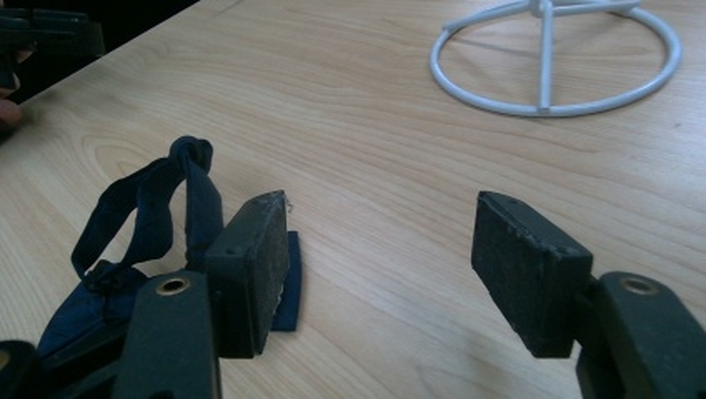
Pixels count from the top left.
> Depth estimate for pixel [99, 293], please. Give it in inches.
5.6 inches.
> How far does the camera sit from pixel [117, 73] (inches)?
Roughly 14.0 inches from the viewpoint.
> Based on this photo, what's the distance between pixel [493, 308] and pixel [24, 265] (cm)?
Best guess: 24.3 centimeters.
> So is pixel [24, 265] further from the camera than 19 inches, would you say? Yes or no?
no
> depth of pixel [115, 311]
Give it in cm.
The depth is 14.1 centimeters.
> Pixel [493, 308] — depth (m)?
0.131 meters from the camera.
